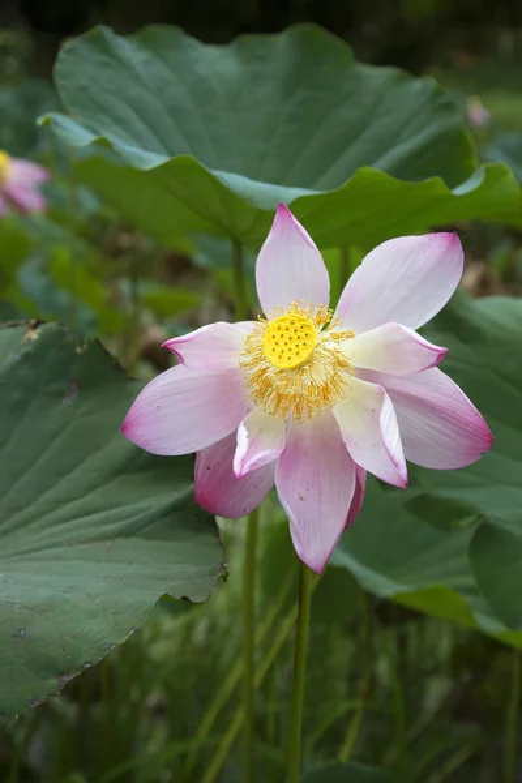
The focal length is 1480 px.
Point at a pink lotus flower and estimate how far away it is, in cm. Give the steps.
Location: (316, 388)
Edge pixels: (196, 466), (460, 278)
Size in the image = √((460 − 196)² + (466 − 278)²) = 324 px
Actual size ≈ 16.0 cm
Distance = focal length × actual size ÷ size in the image = 1480 × 16.0 ÷ 324 = 73.1 cm
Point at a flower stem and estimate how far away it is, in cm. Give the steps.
Location: (298, 675)
Edge pixels: (292, 782), (306, 565)
Size in the image = √((306 − 292)² + (782 − 565)²) = 217 px
Actual size ≈ 11.5 cm
Distance = focal length × actual size ÷ size in the image = 1480 × 11.5 ÷ 217 = 78.4 cm
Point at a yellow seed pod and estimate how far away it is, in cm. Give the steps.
Location: (290, 341)
Edge pixels: (272, 363), (307, 317)
Size in the image = √((307 − 272)² + (363 − 317)²) = 58 px
Actual size ≈ 2.9 cm
Distance = focal length × actual size ÷ size in the image = 1480 × 2.9 ÷ 58 = 74.0 cm
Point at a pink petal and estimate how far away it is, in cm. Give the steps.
Location: (316, 487)
Edge pixels: (316, 414), (316, 572)
Size in the image = 572 − 414 = 158 px
Actual size ≈ 7.7 cm
Distance = focal length × actual size ÷ size in the image = 1480 × 7.7 ÷ 158 = 72.1 cm
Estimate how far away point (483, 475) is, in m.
0.904
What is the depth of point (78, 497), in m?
0.850
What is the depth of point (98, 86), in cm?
105.0
